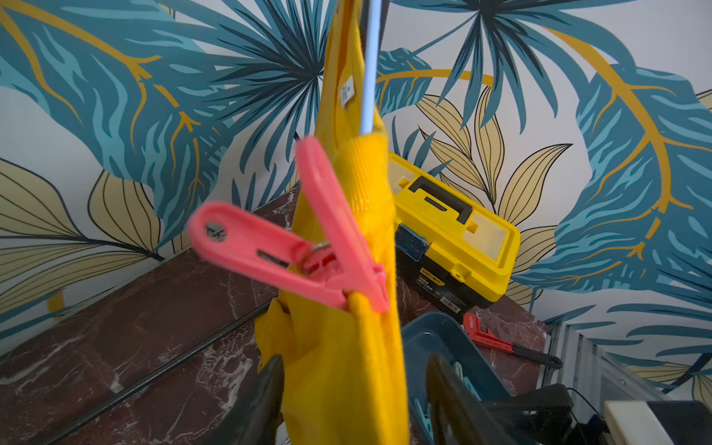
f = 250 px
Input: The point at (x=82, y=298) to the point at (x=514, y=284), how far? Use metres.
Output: approximately 0.914 m
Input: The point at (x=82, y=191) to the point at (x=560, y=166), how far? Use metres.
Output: approximately 0.787 m
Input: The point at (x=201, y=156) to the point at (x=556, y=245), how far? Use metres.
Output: approximately 0.742 m
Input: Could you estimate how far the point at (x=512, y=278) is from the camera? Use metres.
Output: approximately 0.631 m
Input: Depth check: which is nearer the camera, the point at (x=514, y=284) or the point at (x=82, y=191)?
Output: the point at (x=82, y=191)
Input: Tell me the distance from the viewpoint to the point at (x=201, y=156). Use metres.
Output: approximately 0.481 m
